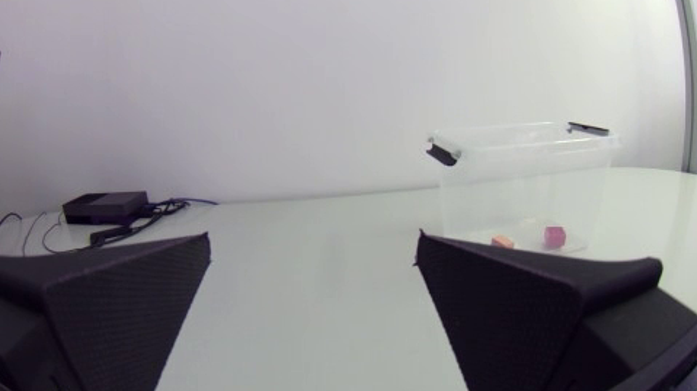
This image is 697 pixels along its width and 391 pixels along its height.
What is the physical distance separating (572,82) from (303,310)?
913 millimetres

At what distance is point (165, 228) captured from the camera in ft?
2.127

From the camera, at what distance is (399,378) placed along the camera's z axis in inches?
10.80

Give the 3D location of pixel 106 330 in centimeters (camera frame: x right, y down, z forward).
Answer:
(-4.7, 3.0, 5.0)

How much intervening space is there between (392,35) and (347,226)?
44.7 centimetres

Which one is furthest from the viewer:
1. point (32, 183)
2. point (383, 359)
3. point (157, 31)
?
point (32, 183)

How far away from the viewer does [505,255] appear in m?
0.072

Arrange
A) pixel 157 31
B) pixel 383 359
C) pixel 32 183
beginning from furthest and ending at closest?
pixel 32 183 > pixel 157 31 > pixel 383 359

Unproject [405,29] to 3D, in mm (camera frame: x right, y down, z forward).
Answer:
(142, -383, 697)

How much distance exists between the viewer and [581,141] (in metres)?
0.351

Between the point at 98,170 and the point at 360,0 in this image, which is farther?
the point at 98,170

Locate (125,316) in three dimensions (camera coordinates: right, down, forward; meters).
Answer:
(-0.047, 0.028, 0.057)

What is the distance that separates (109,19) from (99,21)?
0.132ft

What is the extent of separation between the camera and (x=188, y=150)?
2.494ft

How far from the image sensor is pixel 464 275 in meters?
0.082

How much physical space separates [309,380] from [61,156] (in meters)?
1.005

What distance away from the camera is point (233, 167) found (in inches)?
30.77

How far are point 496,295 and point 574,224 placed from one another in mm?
585

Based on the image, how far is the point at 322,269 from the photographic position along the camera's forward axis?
0.483 m

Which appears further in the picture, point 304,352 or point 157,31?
point 157,31

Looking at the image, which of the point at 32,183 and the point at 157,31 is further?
the point at 32,183

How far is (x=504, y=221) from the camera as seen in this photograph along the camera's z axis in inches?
15.71

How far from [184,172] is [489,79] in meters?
0.821
